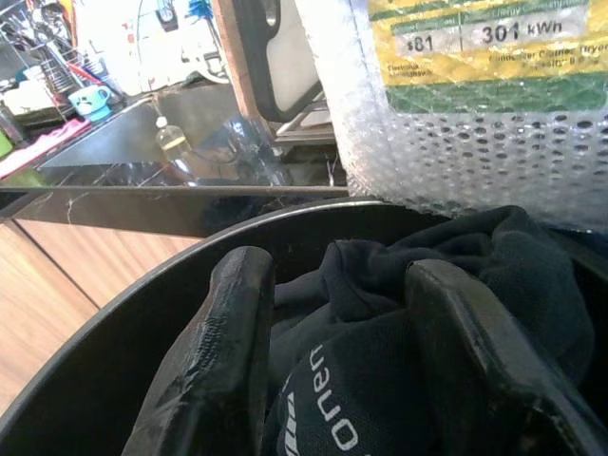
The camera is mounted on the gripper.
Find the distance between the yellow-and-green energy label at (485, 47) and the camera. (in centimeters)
14.4 centimeters
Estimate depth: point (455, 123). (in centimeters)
17.5 centimeters
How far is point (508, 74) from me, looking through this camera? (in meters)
0.147 meters
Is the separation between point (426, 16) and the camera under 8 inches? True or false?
true
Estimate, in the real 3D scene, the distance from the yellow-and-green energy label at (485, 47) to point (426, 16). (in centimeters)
2.5 centimeters
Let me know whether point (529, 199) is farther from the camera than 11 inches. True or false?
false
